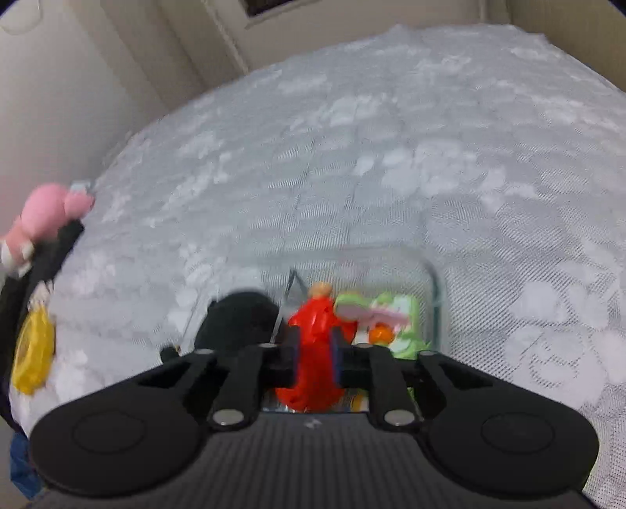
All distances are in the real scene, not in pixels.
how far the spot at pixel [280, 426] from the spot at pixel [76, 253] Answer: 83.5 cm
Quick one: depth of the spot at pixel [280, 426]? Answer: 5.6 cm
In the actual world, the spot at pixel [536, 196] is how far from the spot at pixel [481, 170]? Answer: 6.8 cm
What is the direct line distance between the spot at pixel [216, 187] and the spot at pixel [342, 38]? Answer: 170.3 cm
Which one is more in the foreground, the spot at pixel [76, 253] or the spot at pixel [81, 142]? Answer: The spot at pixel [76, 253]
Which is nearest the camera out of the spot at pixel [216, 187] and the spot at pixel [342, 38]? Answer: The spot at pixel [216, 187]
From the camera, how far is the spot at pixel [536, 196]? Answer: 22.0 cm
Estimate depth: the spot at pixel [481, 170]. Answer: 26.4 cm
